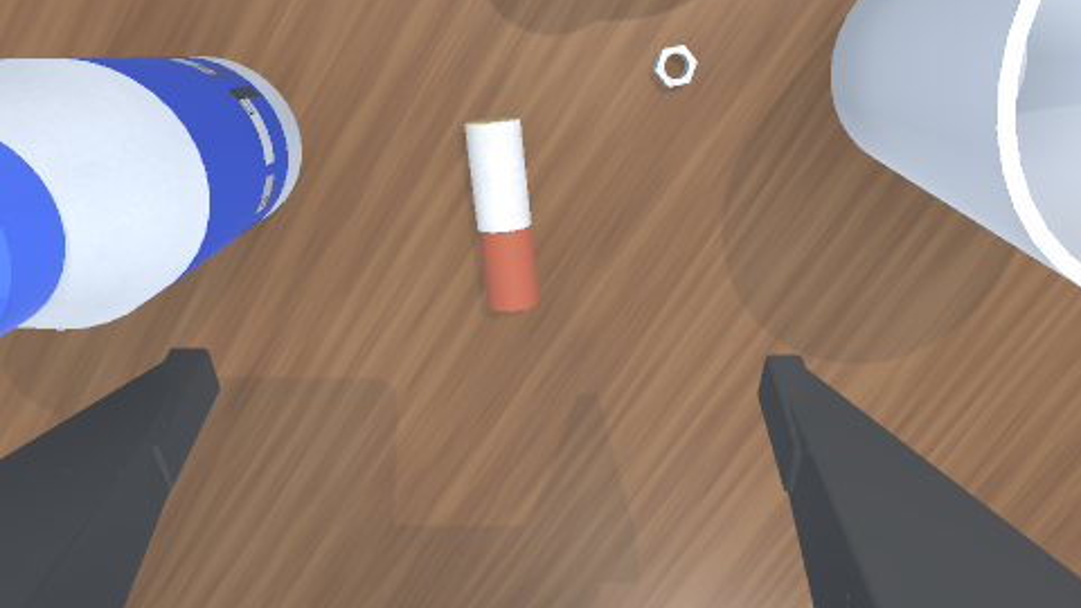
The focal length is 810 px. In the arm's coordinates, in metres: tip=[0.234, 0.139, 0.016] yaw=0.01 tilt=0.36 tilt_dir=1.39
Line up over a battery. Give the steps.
Battery: pixel (503, 212)
Where the gripper would land: (492, 254)
Gap right in the image ~ 0.003 m
Gap up in the image ~ 0.012 m
Image right, in the arm's axes = (cos(yaw), sin(yaw)) = (cos(0.01), sin(0.01)) = (1.000, 0.010)
Image up, in the arm's axes = (-sin(yaw), cos(yaw)) = (-0.010, 1.000)
Move = gap right * image right + gap up * image up = 0.003 * (1.000, 0.010) + 0.012 * (-0.010, 1.000) = (0.003, 0.012) m
New position = tip + move = (0.234, 0.139) + (0.003, 0.012) = (0.237, 0.151) m
Length of the move = sqrt(0.003**2 + 0.012**2) = 0.012 m
Lined up to begin with (within 0.02 m)? 0.012 < 0.02, so yes
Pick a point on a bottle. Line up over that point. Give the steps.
Bottle: pixel (129, 179)
Where the gripper would land: (492, 254)
Gap right in the image ~ -0.054 m
Gap up in the image ~ 0.032 m
Image right, in the arm's axes = (cos(yaw), sin(yaw)) = (cos(0.01), sin(0.01)) = (1.000, 0.010)
Image up, in the arm's axes = (-sin(yaw), cos(yaw)) = (-0.010, 1.000)
Move = gap right * image right + gap up * image up = -0.054 * (1.000, 0.010) + 0.032 * (-0.010, 1.000) = (-0.054, 0.031) m
New position = tip + move = (0.234, 0.139) + (-0.054, 0.031) = (0.180, 0.170) m
Length of the move = sqrt((-0.054)**2 + 0.031**2) = 0.062 m
Lined up to begin with (within 0.02 m)? 0.062 >= 0.02, so no
